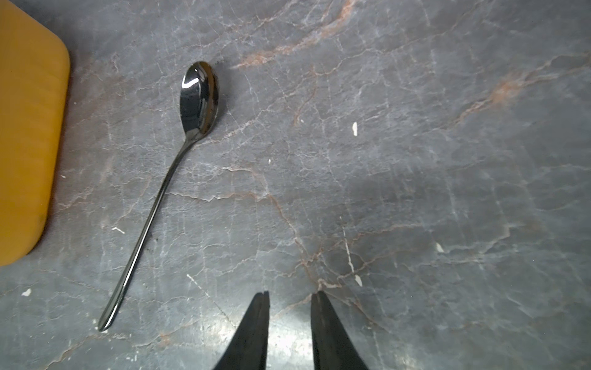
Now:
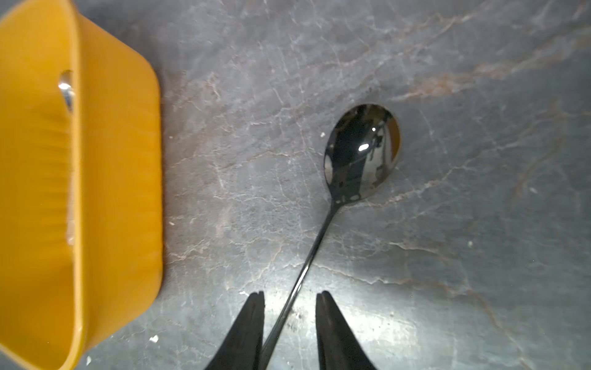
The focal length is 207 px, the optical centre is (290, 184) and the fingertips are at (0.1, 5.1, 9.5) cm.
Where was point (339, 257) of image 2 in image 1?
[189, 184]
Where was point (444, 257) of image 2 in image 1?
[254, 173]
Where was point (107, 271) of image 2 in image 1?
out of view
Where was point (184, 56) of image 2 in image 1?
[96, 40]
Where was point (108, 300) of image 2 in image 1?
out of view
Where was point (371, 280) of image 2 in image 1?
[209, 198]
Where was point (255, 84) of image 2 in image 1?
[144, 60]
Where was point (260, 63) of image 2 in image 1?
[150, 46]
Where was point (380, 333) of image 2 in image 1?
[213, 240]
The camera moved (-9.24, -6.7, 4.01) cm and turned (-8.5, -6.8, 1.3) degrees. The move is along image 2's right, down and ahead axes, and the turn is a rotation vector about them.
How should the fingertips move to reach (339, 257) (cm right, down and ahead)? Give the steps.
Same point in image 1: (189, 184)
Lens distortion: small
With the camera's turn undone = (189, 184) rotated by (8.5, 6.8, -1.3) degrees = (217, 156)
Parallax in x = 217 - 339 = -122 px
Pixels from centre = 217 - 290 = -73 px
Depth = (focal length × move right - pixels from centre × move ahead) / parallax = (207 × (-9.24) - (-73) × 4.01) / (-122) = (-1912.68 - (-292.73)) / (-122) = -1619.95 / (-122) = 13.3 cm
Right of the camera ≈ 3.1 cm
Down from the camera ≈ 4.4 cm
Offset = (right, down, depth) - fingertips = (3.1, 4.4, 13.3) - (0.1, 5.1, 9.5) = (3.0, -0.7, 3.8) cm
Between the fingers? no
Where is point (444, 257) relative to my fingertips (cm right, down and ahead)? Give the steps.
Same point in image 1: (254, 173)
Lens distortion: small
With the camera's turn undone = (254, 173) rotated by (8.5, 6.8, -1.3) degrees = (278, 143)
Parallax in x = 278 - 444 = -166 px
Pixels from centre = 278 - 290 = -12 px
Depth = (focal length × move right - pixels from centre × move ahead) / parallax = (207 × (-9.24) - (-12) × 4.01) / (-166) = (-1912.68 - (-48.12)) / (-166) = -1864.56 / (-166) = 11.2 cm
Right of the camera ≈ 8.3 cm
Down from the camera ≈ 3.7 cm
Offset = (right, down, depth) - fingertips = (8.3, 3.7, 11.2) - (0.1, 5.1, 9.5) = (8.2, -1.4, 1.7) cm
Between the fingers? no
